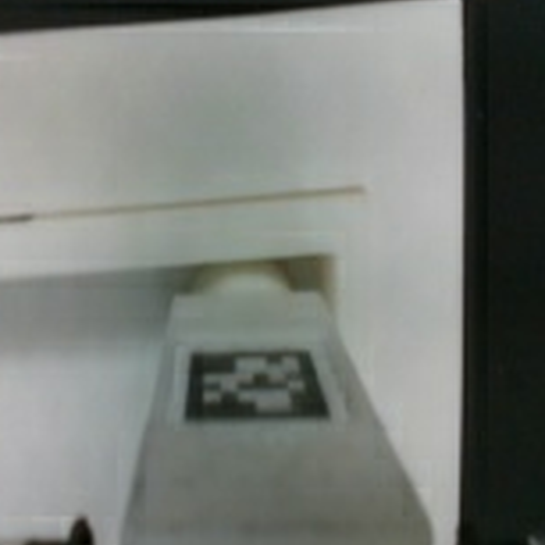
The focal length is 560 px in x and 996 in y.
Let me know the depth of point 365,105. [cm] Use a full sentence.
In this image, the depth of point 365,105 is roughly 11.6 cm.
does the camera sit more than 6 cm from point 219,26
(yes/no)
Yes
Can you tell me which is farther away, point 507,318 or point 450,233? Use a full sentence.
Of point 507,318 and point 450,233, the one with the larger depth is point 507,318.
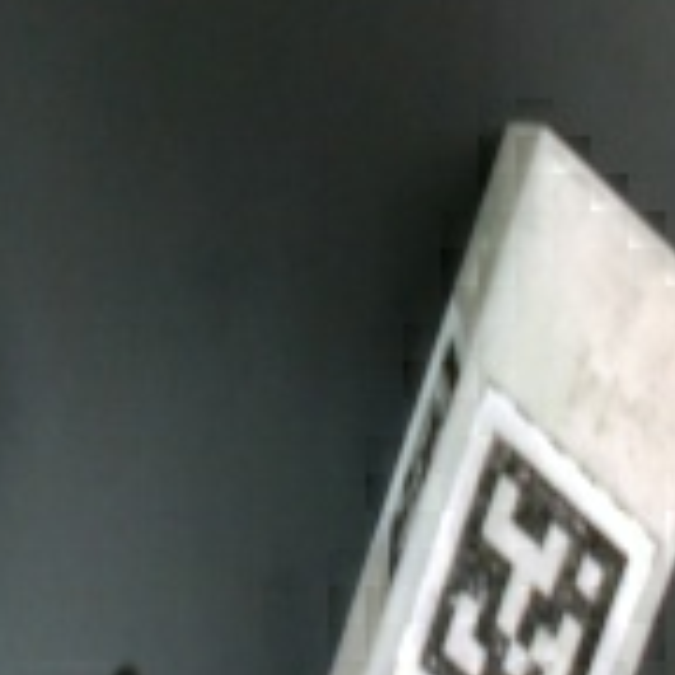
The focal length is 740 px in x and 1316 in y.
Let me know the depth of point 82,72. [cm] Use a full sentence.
In this image, the depth of point 82,72 is roughly 12.0 cm.
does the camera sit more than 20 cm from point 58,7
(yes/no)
No
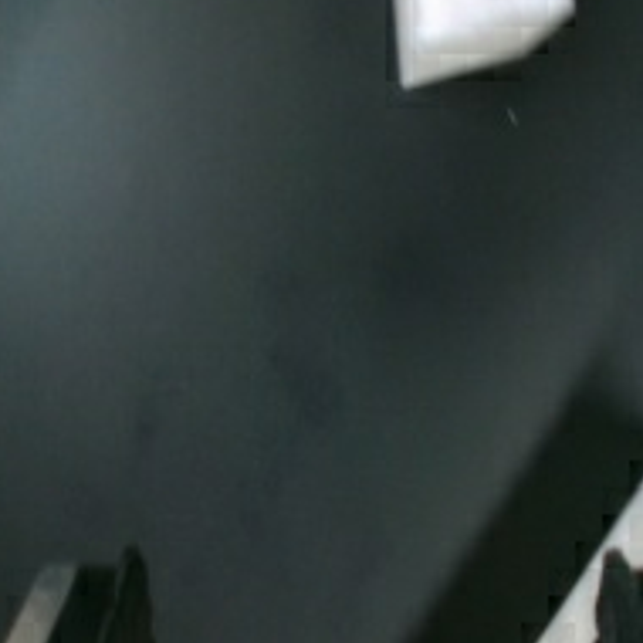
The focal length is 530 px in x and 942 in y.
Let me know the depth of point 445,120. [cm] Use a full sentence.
In this image, the depth of point 445,120 is roughly 13.3 cm.
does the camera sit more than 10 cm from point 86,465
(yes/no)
Yes
